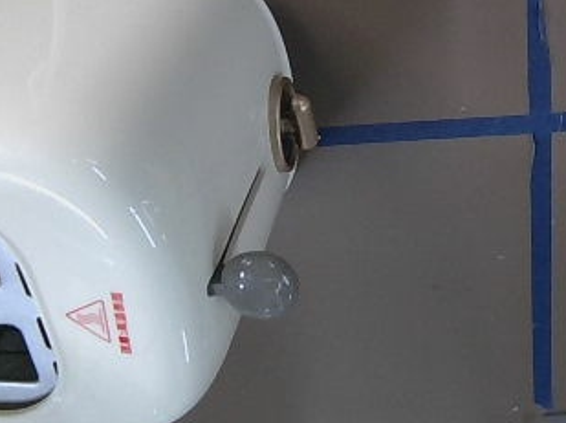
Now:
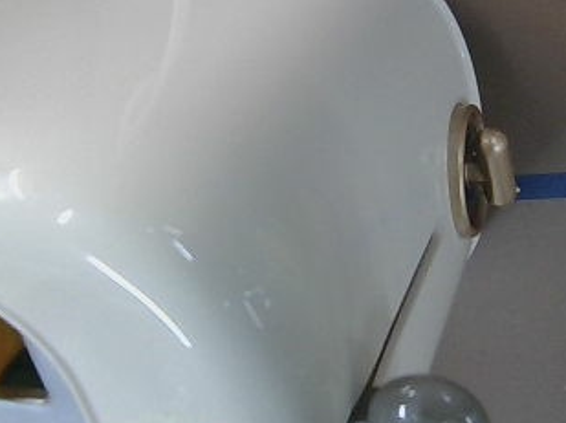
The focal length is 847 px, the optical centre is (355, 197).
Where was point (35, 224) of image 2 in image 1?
[3, 161]
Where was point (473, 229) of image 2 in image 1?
[288, 166]
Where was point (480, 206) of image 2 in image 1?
[293, 149]
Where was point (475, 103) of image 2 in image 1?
[287, 75]
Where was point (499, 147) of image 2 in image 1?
[304, 107]
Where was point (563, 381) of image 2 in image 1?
[359, 283]
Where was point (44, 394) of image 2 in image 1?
out of view
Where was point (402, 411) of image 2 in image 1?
[242, 274]
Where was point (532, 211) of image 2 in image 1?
[330, 153]
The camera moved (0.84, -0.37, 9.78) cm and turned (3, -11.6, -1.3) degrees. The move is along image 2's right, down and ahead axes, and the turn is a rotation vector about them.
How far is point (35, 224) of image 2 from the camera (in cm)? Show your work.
In image 1: (3, 161)
Lens distortion: small
With the camera's turn undone = (3, 161) rotated by (-3, 11.6, 1.3) degrees = (191, 201)
Disparity in x = 191 - 35 = 156 px
Pixels from centre = 191 - 355 = -164 px
Depth = (focal length * move right - pixels from centre * move ahead) / disparity = (847 * 0.84 - (-164) * 9.78) / 156 = (711.48 - (-1603.92)) / 156 = 2315.4 / 156 = 14.8 cm
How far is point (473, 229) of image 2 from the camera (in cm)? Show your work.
In image 1: (288, 166)
Lens distortion: small
With the camera's turn undone = (288, 166) rotated by (-3, 11.6, 1.3) degrees = (460, 211)
Disparity in y = 211 - 229 = -18 px
Pixels from centre = 211 - 197 = 14 px
Depth = (focal length * move down - pixels from centre * move ahead) / disparity = (847 * (-0.37) - 14 * 9.78) / (-18) = (-313.39 - 136.92) / (-18) = -450.31 / (-18) = 25.0 cm
